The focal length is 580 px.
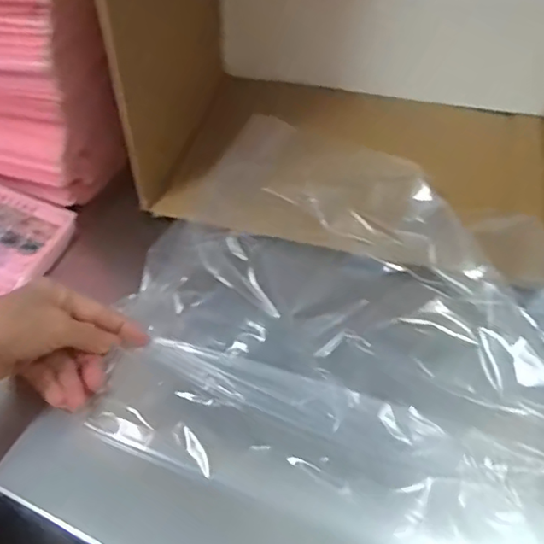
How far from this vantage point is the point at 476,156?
0.587 m

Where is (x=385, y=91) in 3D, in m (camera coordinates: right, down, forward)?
(0.122, -0.196, 0.667)

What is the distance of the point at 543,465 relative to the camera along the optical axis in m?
0.394

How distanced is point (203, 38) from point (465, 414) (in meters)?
0.567

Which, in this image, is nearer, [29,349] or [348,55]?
[29,349]

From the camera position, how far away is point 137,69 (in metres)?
0.697

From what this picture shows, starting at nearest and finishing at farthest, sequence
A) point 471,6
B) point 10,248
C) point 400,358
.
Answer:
point 400,358
point 10,248
point 471,6

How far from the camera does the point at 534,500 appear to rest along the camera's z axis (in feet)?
1.252

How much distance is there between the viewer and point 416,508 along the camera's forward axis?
373 millimetres

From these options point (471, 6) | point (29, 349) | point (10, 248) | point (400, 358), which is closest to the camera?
point (29, 349)

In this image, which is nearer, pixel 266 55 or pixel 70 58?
pixel 70 58

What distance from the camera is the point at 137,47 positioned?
2.259 feet

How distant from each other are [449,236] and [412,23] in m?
0.262

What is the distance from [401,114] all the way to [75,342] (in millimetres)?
430

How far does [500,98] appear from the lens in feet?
2.112

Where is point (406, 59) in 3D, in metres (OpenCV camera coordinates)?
(0.140, -0.223, 0.648)

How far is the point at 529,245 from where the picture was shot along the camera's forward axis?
495mm

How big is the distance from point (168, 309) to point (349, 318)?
144 mm

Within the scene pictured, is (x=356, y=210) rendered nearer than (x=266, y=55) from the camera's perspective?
Yes

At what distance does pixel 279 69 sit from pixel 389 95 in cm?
12.5

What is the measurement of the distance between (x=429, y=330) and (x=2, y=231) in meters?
0.372

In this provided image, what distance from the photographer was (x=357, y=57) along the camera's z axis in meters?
0.654

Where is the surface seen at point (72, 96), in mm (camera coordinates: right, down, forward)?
(-164, -143, 469)
